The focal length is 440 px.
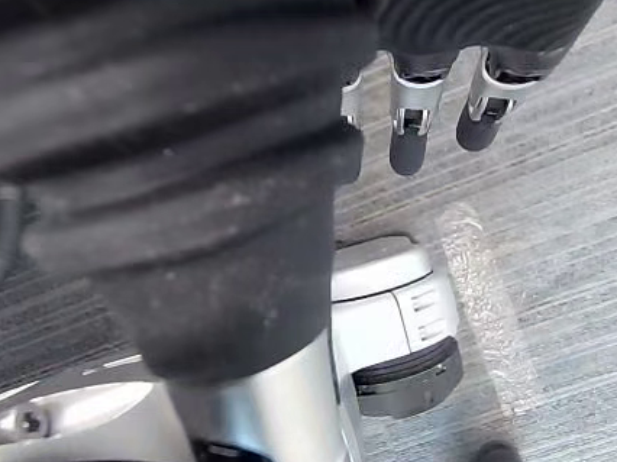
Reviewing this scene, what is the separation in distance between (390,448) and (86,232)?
26.97 inches

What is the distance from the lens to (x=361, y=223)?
2.099 feet

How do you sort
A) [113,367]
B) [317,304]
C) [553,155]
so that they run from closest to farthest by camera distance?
[317,304] → [113,367] → [553,155]

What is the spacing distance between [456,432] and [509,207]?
0.33m

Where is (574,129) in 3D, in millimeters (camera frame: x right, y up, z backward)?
(364, 138, -610)

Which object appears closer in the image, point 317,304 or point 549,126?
point 317,304

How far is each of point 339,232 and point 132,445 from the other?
564 millimetres

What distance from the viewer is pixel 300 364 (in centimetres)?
7.5

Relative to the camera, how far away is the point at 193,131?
0.162ft

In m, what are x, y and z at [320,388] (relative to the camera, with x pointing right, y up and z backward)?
(0.003, -0.031, -0.085)

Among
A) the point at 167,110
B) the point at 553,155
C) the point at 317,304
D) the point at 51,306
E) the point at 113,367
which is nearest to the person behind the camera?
the point at 167,110

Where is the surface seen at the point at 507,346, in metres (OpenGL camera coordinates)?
(0.282, -0.165, -0.622)

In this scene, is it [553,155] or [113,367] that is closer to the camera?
[113,367]

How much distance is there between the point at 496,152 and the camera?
62.0cm

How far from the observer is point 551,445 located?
619mm

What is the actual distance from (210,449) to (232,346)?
0.03m

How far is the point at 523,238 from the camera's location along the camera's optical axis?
0.62m

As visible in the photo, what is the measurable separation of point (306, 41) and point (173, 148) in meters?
0.02

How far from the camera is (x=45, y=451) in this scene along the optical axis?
0.266ft

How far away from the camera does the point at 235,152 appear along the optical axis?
0.171 ft

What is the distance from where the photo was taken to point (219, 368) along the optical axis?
0.06 metres

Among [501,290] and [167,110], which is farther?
[501,290]

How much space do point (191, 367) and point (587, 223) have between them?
680mm
